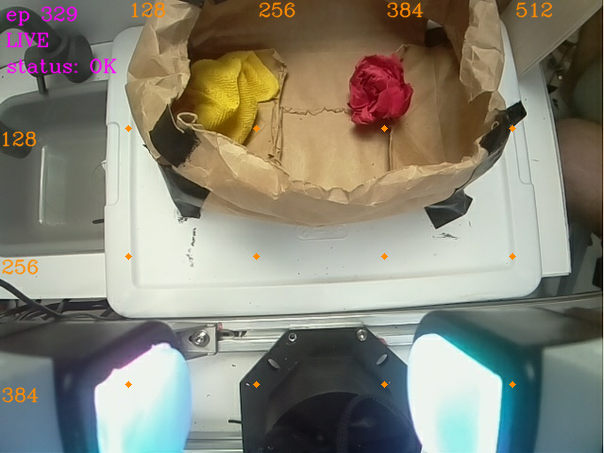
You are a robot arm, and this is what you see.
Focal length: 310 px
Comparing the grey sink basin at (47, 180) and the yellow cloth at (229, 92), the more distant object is the grey sink basin.
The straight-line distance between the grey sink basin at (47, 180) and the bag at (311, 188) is 321 millimeters.
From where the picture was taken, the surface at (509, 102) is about 291 millimeters away.
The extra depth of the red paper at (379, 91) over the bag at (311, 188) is 92 millimeters.
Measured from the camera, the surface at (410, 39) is 295 millimeters away.
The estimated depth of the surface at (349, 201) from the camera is 169 millimeters.
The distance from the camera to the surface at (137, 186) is 297 millimeters.
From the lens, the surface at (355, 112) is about 275 millimeters away.
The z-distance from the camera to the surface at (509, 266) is 283 millimeters.
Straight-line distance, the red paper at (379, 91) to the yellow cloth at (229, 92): 125 millimeters.
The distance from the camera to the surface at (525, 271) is 282 millimeters.
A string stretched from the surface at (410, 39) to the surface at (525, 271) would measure 251 millimeters.
